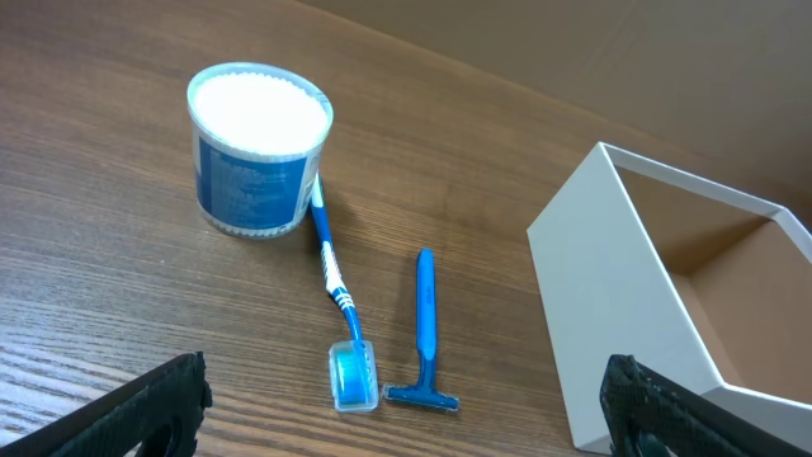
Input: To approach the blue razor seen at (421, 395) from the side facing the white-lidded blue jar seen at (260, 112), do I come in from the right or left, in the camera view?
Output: Left
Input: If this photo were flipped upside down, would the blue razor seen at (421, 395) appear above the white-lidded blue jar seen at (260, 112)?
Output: Yes
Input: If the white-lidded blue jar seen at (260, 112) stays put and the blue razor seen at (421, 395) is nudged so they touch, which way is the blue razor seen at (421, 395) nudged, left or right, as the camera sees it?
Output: Left
